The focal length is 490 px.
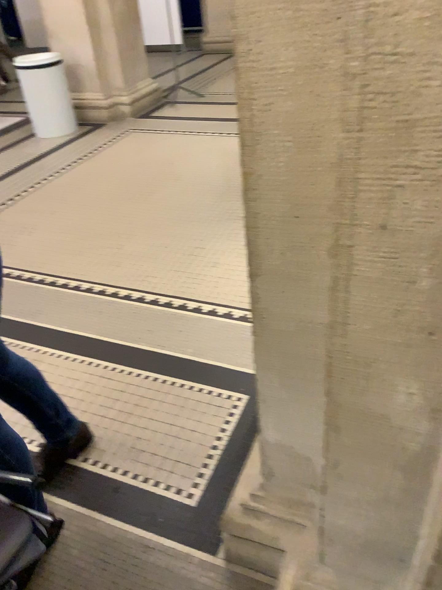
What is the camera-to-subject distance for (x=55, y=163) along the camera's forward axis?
14.2 ft

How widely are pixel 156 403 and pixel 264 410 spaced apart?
0.88 metres

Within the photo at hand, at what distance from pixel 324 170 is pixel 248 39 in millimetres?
211

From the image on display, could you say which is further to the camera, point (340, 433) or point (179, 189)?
point (179, 189)

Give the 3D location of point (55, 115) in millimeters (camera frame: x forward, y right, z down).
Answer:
(4852, -1648, -1759)

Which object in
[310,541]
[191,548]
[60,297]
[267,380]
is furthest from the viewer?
[60,297]

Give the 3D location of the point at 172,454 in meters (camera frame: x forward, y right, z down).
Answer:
(1.68, -0.17, 0.55)

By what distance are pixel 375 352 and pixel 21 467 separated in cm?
80

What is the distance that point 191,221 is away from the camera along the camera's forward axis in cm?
315

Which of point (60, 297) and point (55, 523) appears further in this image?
point (60, 297)

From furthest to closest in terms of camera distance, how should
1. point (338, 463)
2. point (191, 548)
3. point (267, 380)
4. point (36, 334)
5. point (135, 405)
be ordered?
point (36, 334) > point (135, 405) > point (191, 548) > point (267, 380) > point (338, 463)

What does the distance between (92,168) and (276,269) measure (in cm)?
365

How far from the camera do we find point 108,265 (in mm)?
2787

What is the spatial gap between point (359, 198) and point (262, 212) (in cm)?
25

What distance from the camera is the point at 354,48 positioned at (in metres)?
0.50

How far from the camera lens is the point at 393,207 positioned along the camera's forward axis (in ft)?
1.85

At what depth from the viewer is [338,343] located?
0.70 metres

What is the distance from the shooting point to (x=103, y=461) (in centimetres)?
168

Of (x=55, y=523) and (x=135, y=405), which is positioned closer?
(x=55, y=523)

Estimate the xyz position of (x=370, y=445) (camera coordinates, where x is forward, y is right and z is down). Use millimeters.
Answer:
(795, 241, 245)

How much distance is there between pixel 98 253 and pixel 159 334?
911 mm

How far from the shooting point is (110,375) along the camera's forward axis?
6.63 ft

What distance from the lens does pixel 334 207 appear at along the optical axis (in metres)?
0.74
